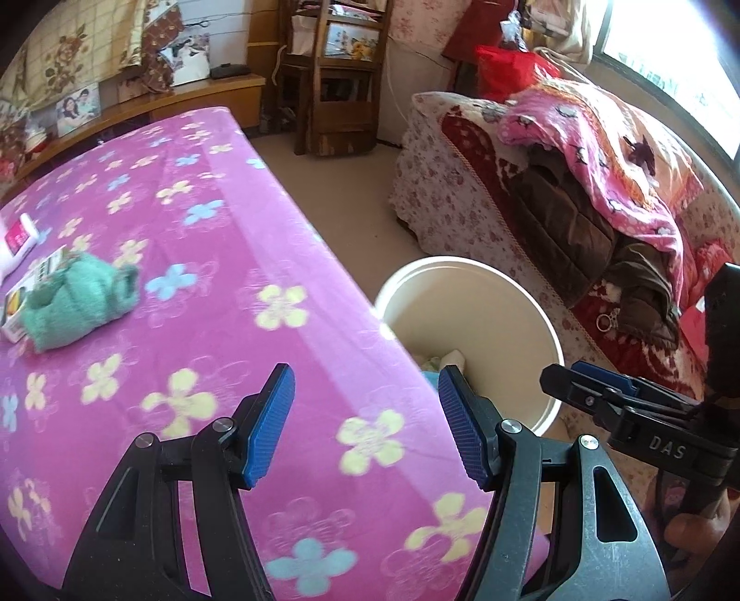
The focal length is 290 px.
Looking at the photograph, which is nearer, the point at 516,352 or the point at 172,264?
the point at 172,264

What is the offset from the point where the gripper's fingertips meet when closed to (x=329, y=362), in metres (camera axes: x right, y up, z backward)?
(-0.022, -0.002, -0.040)

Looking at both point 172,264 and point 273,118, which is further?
point 273,118

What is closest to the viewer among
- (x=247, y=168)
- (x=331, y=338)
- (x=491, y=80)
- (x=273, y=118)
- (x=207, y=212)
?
(x=331, y=338)

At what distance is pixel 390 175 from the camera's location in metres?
1.233

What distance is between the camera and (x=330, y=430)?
145mm

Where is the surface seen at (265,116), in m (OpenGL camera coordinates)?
(-0.572, 1.059, -1.296)

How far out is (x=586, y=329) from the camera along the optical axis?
442 millimetres

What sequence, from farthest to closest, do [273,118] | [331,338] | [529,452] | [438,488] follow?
[273,118] > [331,338] > [438,488] > [529,452]

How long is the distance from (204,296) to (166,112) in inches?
49.16

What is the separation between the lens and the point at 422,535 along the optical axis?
0.114 metres

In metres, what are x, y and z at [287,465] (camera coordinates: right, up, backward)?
(-0.041, -0.086, -0.129)

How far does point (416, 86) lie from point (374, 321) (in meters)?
1.513

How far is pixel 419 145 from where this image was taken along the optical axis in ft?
2.408

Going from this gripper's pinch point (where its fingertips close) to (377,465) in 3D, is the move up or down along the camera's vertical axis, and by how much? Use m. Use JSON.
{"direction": "down", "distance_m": 0.054}

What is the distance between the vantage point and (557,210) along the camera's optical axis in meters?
0.434

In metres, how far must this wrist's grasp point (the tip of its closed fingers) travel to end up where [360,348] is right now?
0.051

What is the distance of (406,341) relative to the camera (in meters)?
0.509

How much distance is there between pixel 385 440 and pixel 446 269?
0.282 m

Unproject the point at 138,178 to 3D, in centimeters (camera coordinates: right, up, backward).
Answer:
(-30.8, 16.8, -26.5)

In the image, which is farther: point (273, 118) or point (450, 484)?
point (273, 118)

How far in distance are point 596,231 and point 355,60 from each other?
4.058 ft

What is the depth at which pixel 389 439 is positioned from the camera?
148mm

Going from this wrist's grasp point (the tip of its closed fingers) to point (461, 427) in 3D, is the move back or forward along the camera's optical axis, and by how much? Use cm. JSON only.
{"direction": "back", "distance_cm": 4.3}

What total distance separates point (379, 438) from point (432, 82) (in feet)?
5.281

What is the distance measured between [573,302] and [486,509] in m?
0.479

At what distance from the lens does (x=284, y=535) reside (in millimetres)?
104
